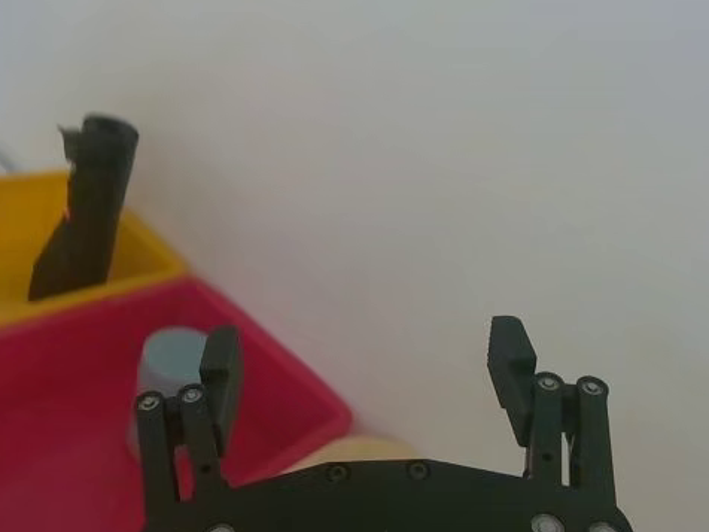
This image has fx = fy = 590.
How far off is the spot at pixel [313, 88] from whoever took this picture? 38.3 cm.
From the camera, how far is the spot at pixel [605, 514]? 10.5 cm.
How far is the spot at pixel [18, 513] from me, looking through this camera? 32.6 cm.
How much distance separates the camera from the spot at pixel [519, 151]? 30.8 cm.
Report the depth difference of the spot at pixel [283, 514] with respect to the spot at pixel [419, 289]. -25.7 cm.
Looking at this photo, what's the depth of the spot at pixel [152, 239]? 49.1 cm.
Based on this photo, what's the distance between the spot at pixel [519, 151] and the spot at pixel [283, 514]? 24.7 cm.
